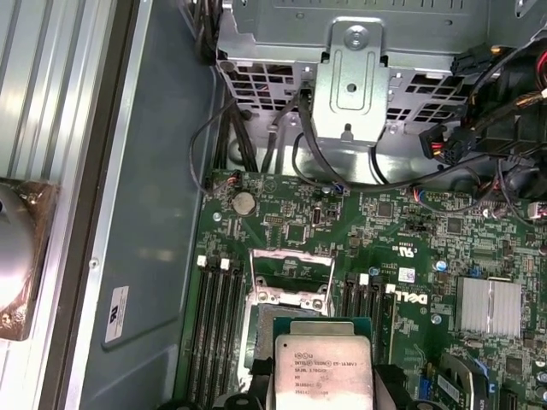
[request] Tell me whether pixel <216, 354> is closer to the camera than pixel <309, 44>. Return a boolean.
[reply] false
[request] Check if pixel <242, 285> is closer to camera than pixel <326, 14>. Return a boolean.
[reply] false
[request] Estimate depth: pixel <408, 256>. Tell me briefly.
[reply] Measured from the camera, pixel <408, 256> is 288 millimetres away.
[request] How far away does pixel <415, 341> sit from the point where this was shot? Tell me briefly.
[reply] The depth of pixel <415, 341> is 281 millimetres.
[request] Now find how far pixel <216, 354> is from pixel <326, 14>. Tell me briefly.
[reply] The vector from pixel <326, 14> to pixel <216, 354> has a length of 270 millimetres.
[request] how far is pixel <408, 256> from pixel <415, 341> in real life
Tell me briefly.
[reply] The distance of pixel <415, 341> from pixel <408, 256> is about 70 millimetres.
